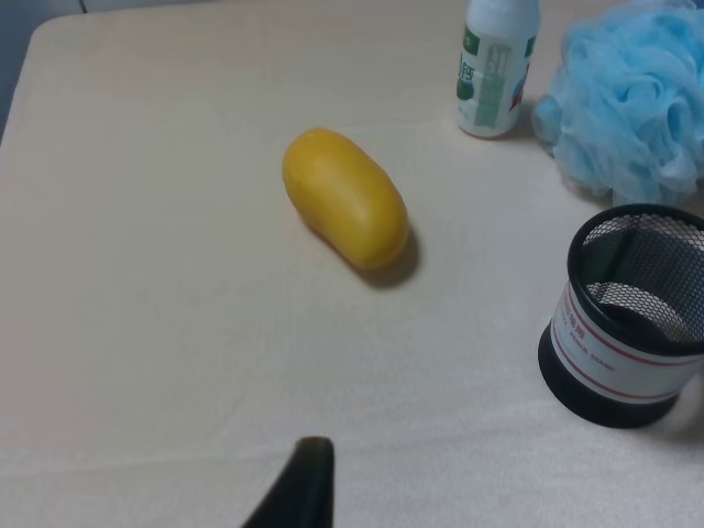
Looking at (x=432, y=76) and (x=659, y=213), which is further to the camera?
(x=432, y=76)

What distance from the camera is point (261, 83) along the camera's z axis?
555 mm

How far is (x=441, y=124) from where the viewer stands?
0.524m

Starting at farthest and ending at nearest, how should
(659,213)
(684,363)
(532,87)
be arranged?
(532,87) → (659,213) → (684,363)

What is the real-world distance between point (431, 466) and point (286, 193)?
0.197m

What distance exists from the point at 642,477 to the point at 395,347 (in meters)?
0.152

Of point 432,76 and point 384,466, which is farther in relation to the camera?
point 432,76

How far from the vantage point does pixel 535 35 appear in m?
0.455

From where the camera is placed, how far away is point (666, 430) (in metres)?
0.375

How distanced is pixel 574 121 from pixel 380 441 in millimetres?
245

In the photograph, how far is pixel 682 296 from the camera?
37.2cm

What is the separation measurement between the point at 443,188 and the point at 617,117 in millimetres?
124

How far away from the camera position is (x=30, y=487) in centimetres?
36.5

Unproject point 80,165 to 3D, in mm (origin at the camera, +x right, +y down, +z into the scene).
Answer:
(-208, -77, 504)

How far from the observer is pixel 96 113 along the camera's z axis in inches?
21.11

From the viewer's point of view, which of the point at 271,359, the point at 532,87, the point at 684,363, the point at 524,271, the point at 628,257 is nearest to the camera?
the point at 684,363

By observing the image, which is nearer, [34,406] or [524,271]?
[34,406]

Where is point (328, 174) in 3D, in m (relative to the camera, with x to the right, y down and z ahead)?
(-0.019, -0.060, 0.422)

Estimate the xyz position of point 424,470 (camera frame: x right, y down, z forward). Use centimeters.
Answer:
(3.6, 11.0, 36.5)

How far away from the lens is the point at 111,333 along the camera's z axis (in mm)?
419

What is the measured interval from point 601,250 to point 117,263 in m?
0.306

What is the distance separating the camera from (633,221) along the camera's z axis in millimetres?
353

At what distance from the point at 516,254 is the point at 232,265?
191 millimetres
